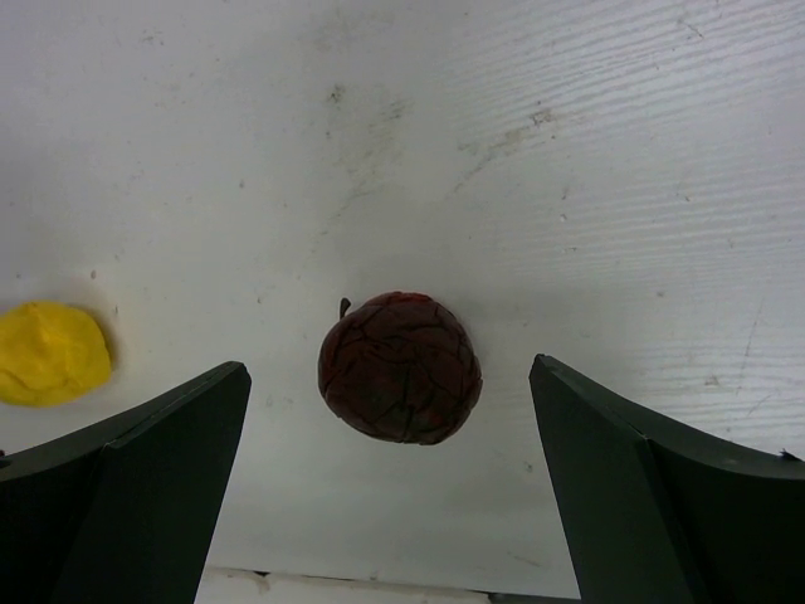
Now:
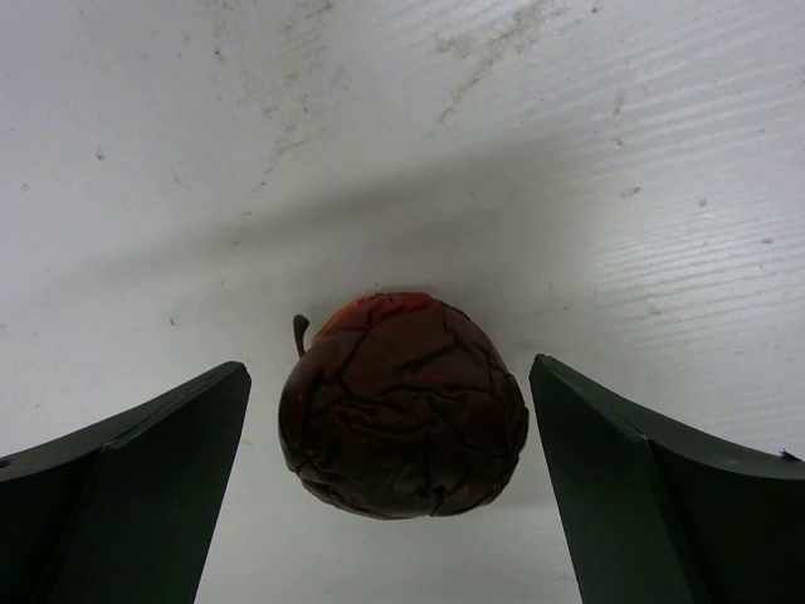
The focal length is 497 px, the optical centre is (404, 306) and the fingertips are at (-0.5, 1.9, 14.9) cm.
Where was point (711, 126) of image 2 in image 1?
[622, 214]
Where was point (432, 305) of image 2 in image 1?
[430, 301]
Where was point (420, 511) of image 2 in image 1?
[397, 423]
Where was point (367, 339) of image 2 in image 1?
[384, 309]
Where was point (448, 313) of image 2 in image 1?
[439, 309]
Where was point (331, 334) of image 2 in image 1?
[363, 307]
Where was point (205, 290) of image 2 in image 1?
[287, 279]
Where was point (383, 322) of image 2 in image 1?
[396, 303]
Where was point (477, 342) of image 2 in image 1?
[455, 328]
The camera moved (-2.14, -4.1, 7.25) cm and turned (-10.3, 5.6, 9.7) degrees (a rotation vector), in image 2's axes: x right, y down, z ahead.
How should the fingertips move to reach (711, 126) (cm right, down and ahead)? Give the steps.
Match in image 1: (622, 214)
Lens distortion: small
Corrected for the turn = (622, 214) rotated by (10.3, -5.6, -9.7) degrees = (551, 90)
Parallax in x = 551 - 711 = -160 px
Pixels from centre = 551 - 404 = 147 px
Depth = (focal length × move right - pixels from centre × move ahead) / parallax = (497 × (-2.14) - 147 × 7.25) / (-160) = (-1063.58 - 1065.75) / (-160) = -2129.33 / (-160) = 13.3 cm
Right of the camera = (x - centre x) × depth / focal length = (711 - 404) × 13.3 / 497 = 8.2 cm
Down from the camera = (y - centre y) × depth / focal length = (126 - 306) × 13.3 / 497 = -4.8 cm
From the fingertips = (right, down, depth) - fingertips = (8.2, -4.8, 13.3) - (-0.5, 1.9, 14.9) = (8.7, -6.7, -1.6) cm
If I closed now, would that point be between the fingertips? no
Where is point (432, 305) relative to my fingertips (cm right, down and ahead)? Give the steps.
Match in image 1: (430, 301)
Lens distortion: small
Corrected for the turn = (430, 301) rotated by (10.3, -5.6, -9.7) degrees = (373, 211)
Parallax in y = 211 - 305 = -94 px
Pixels from centre = 211 - 306 = -95 px
Depth = (focal length × move down - pixels from centre × move ahead) / parallax = (497 × (-4.1) - (-95) × 7.25) / (-94) = (-2037.7 - (-688.75)) / (-94) = -1348.95 / (-94) = 14.4 cm
Right of the camera = (x - centre x) × depth / focal length = (432 - 404) × 14.4 / 497 = 0.8 cm
Down from the camera = (y - centre y) × depth / focal length = (305 - 306) × 14.4 / 497 = 0.0 cm
From the fingertips = (right, down, depth) - fingertips = (0.8, 0.0, 14.4) - (-0.5, 1.9, 14.9) = (1.3, -1.9, -0.5) cm
If I closed now, would that point be between the fingertips? maybe
